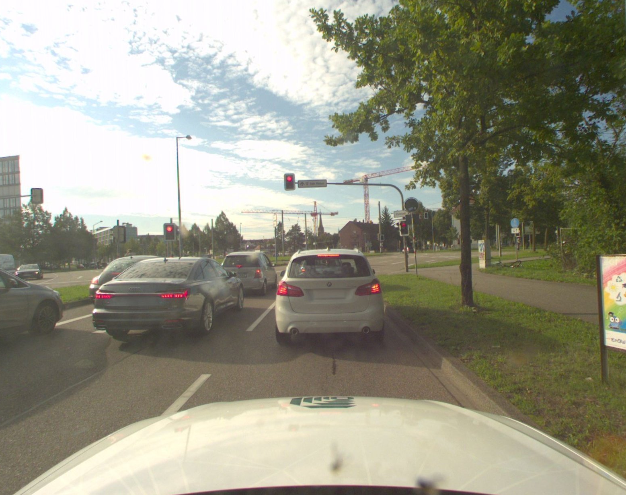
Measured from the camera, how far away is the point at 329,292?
5965mm

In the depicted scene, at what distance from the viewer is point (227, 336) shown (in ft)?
23.3

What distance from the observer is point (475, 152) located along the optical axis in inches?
368

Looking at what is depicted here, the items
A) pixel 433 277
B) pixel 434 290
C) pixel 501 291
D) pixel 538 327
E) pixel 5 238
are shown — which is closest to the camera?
pixel 538 327

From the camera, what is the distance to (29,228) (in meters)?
67.2

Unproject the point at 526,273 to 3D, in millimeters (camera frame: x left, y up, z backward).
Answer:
(-8480, -995, -15403)

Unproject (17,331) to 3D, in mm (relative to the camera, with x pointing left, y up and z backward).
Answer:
(5318, -1491, -7083)

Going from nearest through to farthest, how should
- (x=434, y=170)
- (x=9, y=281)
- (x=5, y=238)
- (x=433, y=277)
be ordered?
(x=9, y=281), (x=434, y=170), (x=433, y=277), (x=5, y=238)

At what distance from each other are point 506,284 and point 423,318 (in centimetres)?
670

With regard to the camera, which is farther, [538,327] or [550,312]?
[550,312]

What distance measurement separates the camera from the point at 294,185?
23.3 meters

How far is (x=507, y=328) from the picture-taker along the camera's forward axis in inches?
243

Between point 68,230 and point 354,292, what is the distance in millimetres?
85329

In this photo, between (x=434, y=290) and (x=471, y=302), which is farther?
(x=434, y=290)

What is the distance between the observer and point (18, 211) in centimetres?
6811

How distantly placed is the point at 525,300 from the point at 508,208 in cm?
2291

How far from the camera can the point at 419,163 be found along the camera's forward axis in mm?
10237

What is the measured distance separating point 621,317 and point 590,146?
35.1 feet

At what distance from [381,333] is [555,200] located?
8151mm

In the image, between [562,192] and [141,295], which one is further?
[562,192]

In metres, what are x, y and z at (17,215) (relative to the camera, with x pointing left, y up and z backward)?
(51.02, 5.41, -68.06)

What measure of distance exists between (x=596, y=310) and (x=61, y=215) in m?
91.8

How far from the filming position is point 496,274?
17109mm
